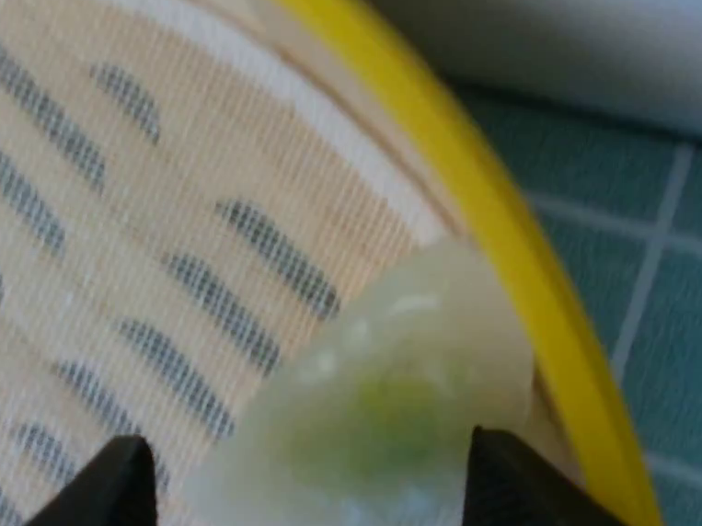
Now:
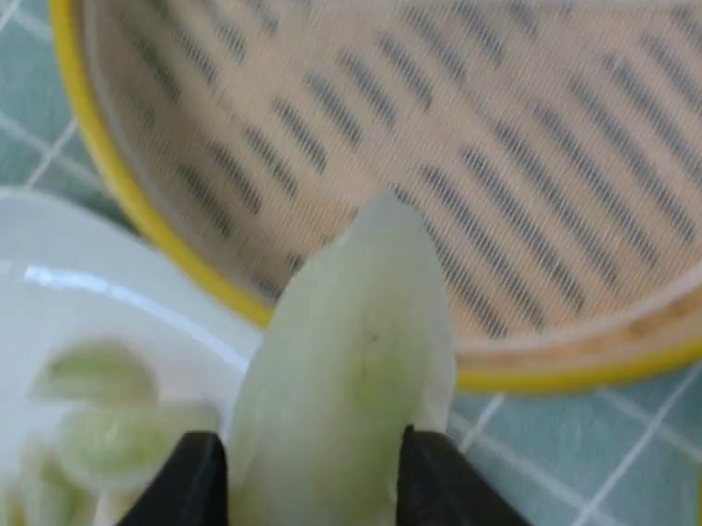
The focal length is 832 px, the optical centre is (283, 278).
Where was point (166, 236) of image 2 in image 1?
out of view
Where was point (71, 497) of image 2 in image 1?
out of view
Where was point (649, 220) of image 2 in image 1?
out of view
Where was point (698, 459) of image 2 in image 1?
out of view
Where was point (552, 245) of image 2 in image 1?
out of view
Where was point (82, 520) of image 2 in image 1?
out of view
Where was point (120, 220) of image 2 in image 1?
out of view
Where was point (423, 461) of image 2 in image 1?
on the gripper
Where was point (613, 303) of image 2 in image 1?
out of view
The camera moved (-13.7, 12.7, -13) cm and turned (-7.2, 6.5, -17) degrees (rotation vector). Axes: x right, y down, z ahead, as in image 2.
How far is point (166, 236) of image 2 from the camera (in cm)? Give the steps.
Match in image 1: out of view, so can't triangulate
Depth by eye ≈ 25.0 cm
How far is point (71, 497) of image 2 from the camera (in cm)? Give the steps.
Match in image 1: out of view, so can't triangulate
Depth by eye ≈ 29.8 cm
